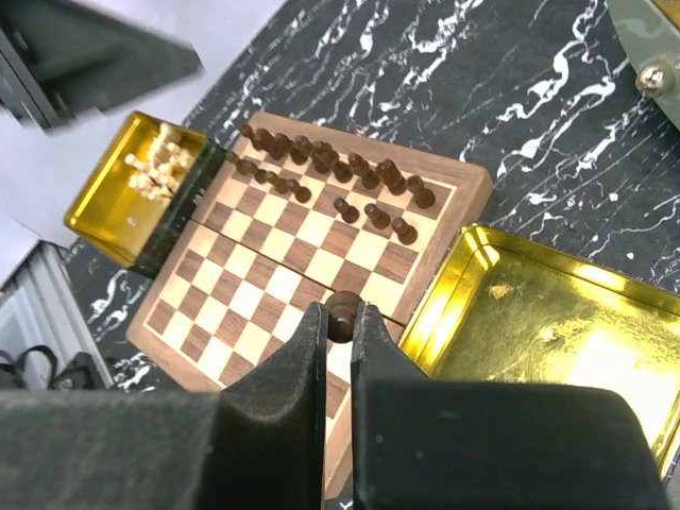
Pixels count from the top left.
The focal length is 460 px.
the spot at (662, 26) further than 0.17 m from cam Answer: Yes.
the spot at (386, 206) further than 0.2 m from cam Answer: Yes.
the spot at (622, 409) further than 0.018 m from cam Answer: Yes.
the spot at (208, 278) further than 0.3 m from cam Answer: Yes.
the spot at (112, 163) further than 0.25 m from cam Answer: Yes.
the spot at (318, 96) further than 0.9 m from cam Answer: No.
